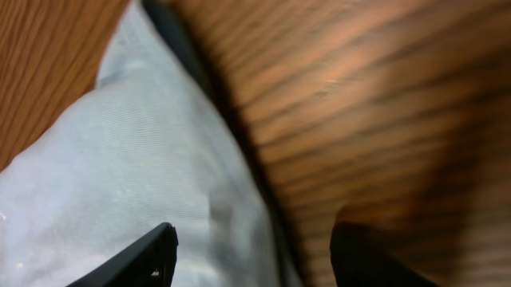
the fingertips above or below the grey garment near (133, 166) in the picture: Below.
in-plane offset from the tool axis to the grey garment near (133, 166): Left 61 mm; up 5 mm.
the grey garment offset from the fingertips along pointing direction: 42 mm.
